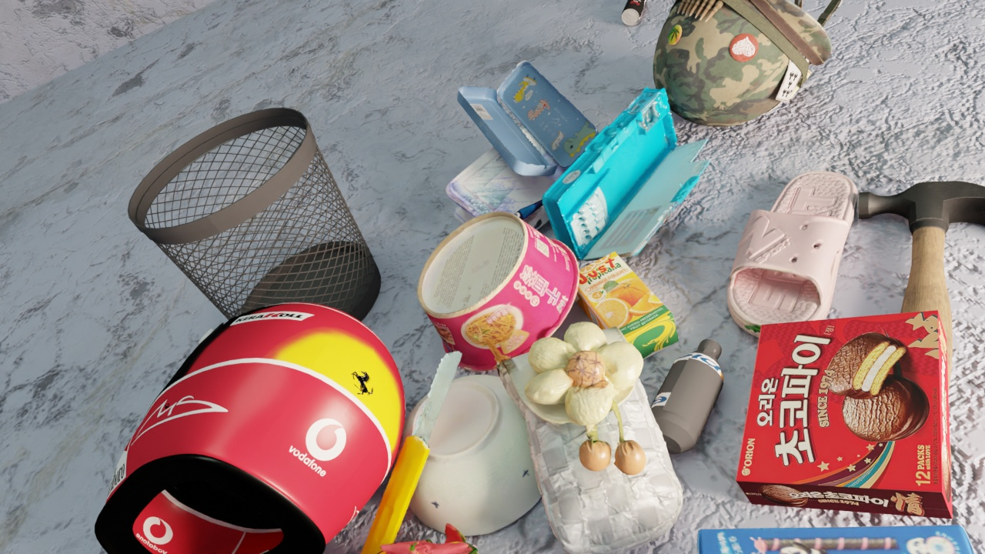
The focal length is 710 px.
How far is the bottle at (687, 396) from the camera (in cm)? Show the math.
Edges: (716, 342), (668, 450)
True size parallel to the image plane: about 10.3 cm
Apparent size = sqrt((716 - 668)^2 + (450 - 342)^2) = 118 px
Depth = focal length * true size / apparent size = 710 * 10.3 / 118 = 62.0 cm
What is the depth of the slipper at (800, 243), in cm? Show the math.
Edges: (799, 175), (756, 336)
True size parallel to the image plane: about 16.4 cm
Apparent size = sqrt((799 - 756)^2 + (336 - 175)^2) = 167 px
Depth = focal length * true size / apparent size = 710 * 16.4 / 167 = 69.7 cm
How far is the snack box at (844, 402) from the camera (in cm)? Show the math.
Edges: (746, 414), (948, 414)
True size parallel to the image plane: about 15.6 cm
Apparent size = 948 - 746 = 202 px
Depth = focal length * true size / apparent size = 710 * 15.6 / 202 = 54.8 cm
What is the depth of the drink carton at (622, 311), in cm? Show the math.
Edges: (584, 265), (662, 349)
True size parallel to the image plane: about 11.6 cm
Apparent size = sqrt((662 - 584)^2 + (349 - 265)^2) = 115 px
Depth = focal length * true size / apparent size = 710 * 11.6 / 115 = 71.6 cm
